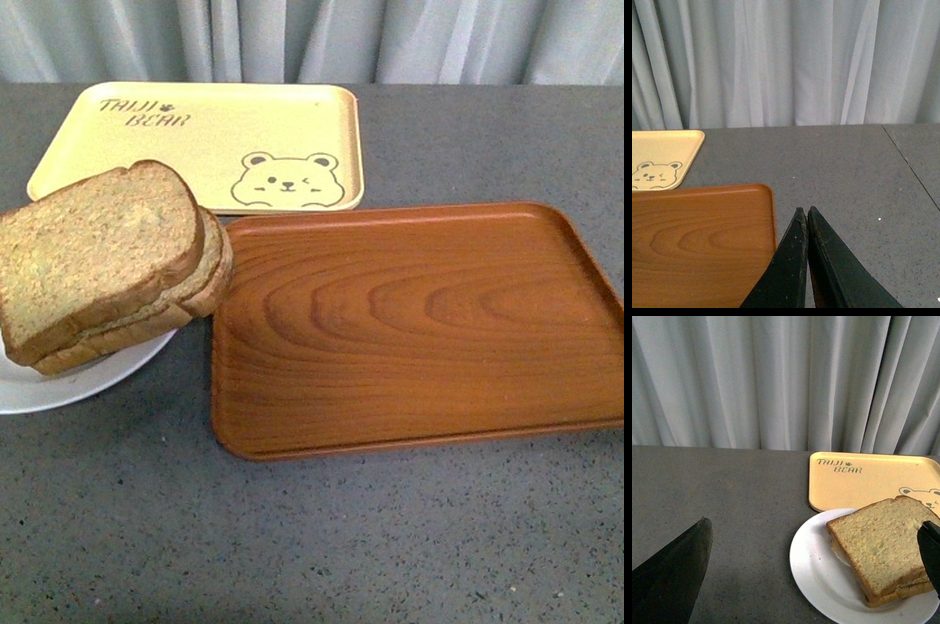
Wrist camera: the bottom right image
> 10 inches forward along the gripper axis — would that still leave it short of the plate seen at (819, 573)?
no
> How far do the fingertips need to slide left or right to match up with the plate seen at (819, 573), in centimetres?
right by 3.3
